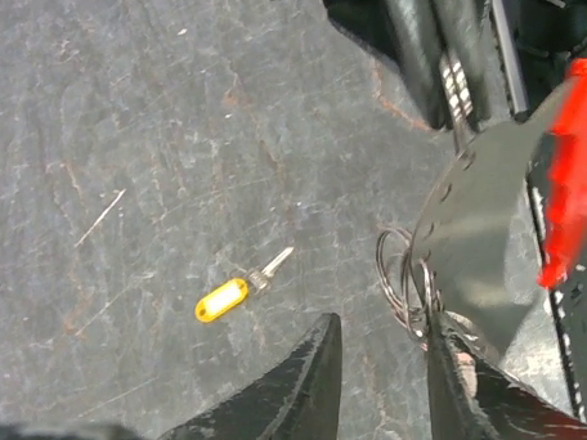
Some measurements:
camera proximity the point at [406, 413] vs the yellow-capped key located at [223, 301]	the point at [406, 413]
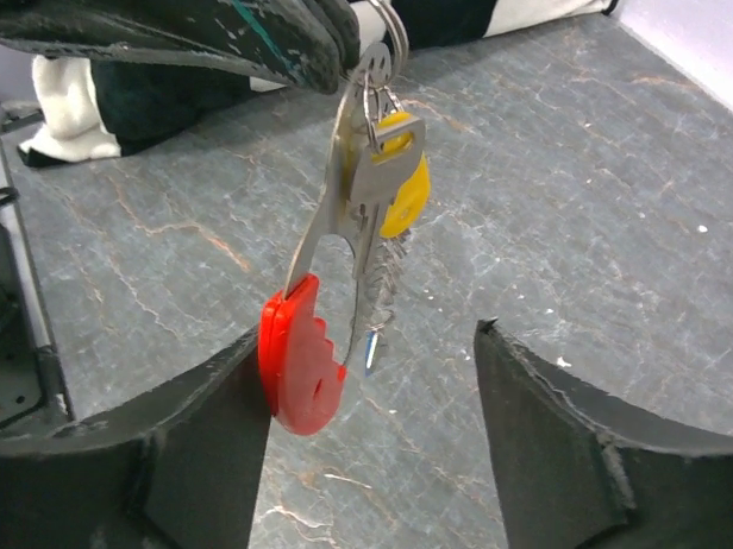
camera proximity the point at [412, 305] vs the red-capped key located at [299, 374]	the red-capped key located at [299, 374]
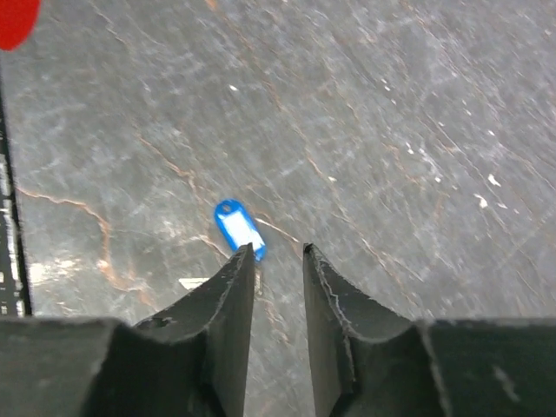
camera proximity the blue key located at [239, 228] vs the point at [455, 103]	the blue key located at [239, 228]
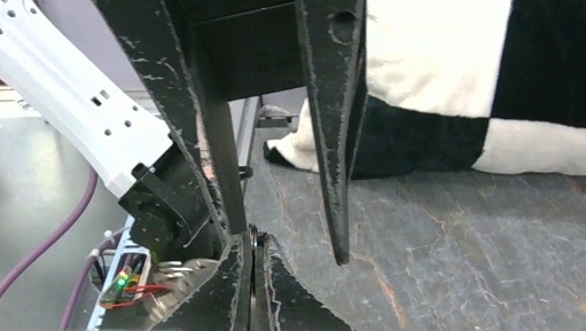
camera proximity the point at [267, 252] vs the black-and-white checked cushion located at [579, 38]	the point at [267, 252]
